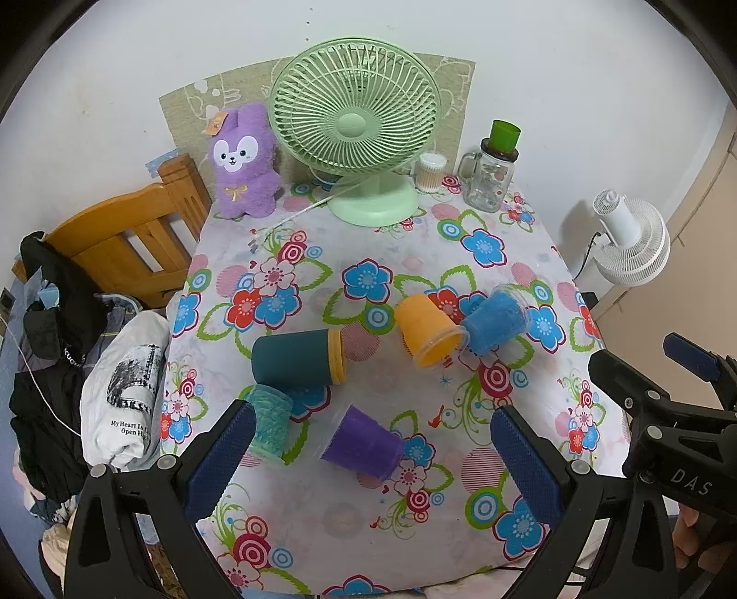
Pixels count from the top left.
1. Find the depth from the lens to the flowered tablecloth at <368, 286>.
17 in
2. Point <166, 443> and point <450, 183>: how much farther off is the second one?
10 in
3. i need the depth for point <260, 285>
17 in
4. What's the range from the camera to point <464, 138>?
20 in
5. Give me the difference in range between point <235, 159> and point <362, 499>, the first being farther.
5 in
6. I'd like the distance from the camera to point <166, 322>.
23 in
